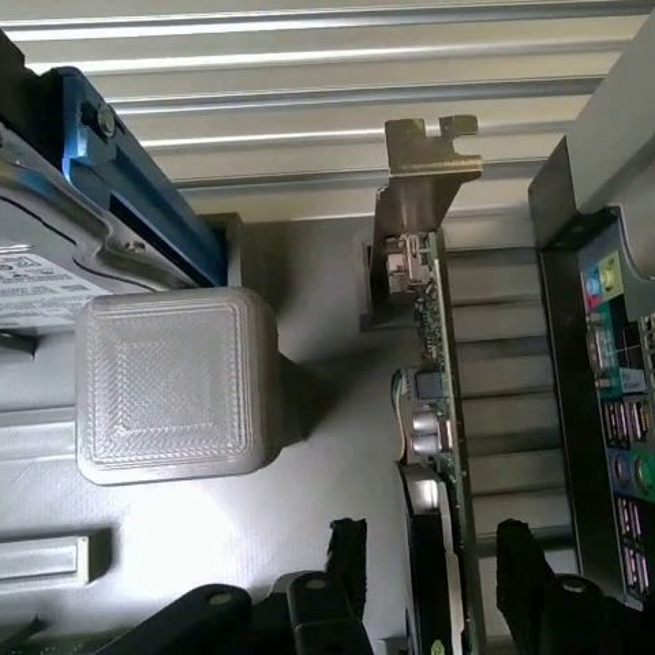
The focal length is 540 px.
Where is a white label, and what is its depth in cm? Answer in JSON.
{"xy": [7, 258], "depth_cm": 12.3}
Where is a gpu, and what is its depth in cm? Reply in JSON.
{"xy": [431, 341], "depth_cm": 15.8}
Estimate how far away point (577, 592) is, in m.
0.093
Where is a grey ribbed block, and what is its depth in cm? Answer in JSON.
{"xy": [176, 381], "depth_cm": 7.8}
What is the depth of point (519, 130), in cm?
24.5
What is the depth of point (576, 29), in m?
0.254
